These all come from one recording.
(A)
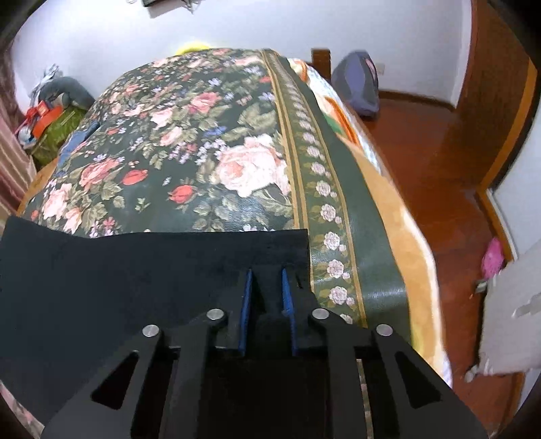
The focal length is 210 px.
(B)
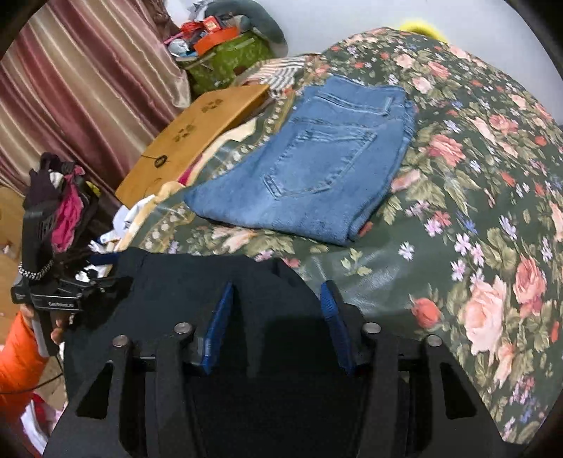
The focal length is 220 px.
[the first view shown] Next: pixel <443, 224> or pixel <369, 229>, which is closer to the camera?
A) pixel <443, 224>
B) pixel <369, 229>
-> B
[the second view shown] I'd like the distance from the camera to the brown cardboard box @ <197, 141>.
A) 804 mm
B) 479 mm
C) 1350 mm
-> B
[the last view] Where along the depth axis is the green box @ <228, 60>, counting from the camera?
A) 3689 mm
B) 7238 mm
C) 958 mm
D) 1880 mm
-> C
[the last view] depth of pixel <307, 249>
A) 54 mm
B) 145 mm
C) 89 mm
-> B
